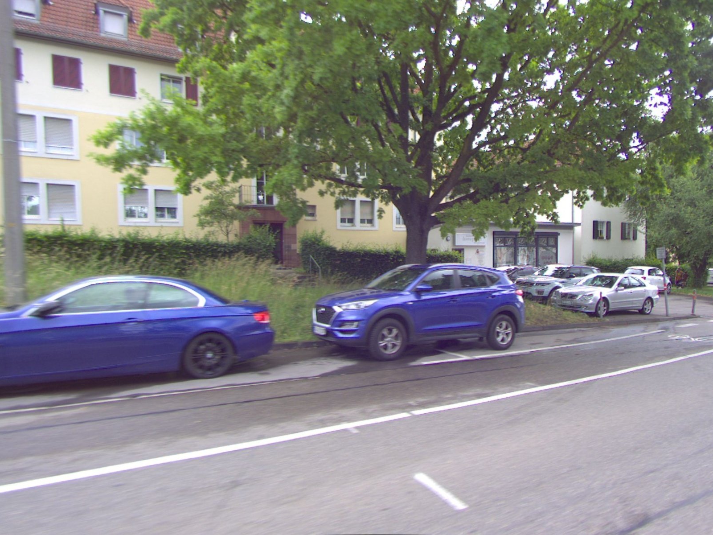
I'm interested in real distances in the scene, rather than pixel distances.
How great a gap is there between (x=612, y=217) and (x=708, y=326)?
24064 millimetres

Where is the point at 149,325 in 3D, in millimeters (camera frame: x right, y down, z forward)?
(-2615, 711, 5725)

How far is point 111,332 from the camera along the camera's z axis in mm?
5530

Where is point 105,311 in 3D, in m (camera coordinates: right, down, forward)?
(-3.07, 0.52, 5.56)

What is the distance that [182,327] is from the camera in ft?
19.3

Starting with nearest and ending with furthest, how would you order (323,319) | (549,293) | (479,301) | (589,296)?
(323,319), (479,301), (549,293), (589,296)

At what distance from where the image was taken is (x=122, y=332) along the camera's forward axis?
5.57 m

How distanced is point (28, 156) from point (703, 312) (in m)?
28.5

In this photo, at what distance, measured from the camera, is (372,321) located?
7.31 metres

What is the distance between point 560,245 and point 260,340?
28.8 m

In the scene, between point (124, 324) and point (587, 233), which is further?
point (587, 233)

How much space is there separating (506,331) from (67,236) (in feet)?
48.7

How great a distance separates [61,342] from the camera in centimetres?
530

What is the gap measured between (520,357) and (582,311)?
7.59m

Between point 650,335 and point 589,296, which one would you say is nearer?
point 650,335

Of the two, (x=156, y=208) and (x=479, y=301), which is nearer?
(x=479, y=301)

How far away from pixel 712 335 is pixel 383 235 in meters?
18.6

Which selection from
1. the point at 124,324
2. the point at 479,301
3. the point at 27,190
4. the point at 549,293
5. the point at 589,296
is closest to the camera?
the point at 124,324

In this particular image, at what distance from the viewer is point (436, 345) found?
28.1ft

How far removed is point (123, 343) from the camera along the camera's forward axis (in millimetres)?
5571

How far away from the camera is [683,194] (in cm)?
2499

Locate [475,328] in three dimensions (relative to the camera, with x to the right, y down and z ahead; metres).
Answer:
(2.32, 1.14, 8.42)

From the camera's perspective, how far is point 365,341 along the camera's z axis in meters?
7.28
